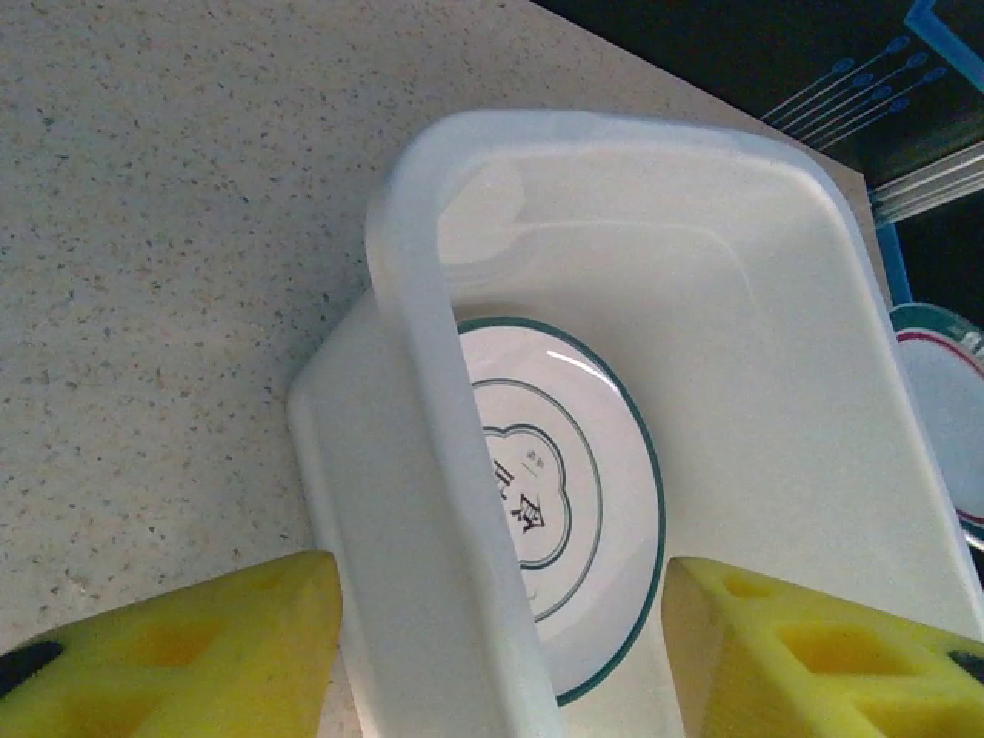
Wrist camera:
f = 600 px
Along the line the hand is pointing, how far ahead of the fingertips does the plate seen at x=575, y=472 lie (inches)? About 7.5 inches.
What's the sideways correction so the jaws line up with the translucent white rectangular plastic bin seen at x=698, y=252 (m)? Right 0.094 metres.
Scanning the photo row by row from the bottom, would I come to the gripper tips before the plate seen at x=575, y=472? Yes.
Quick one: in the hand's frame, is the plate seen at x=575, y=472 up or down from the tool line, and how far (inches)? Down 4.7 inches.
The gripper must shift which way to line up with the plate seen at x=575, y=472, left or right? Right.
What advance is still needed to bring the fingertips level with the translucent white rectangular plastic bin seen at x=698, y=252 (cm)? About 21.5 centimetres.
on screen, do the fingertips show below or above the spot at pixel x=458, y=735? Above.
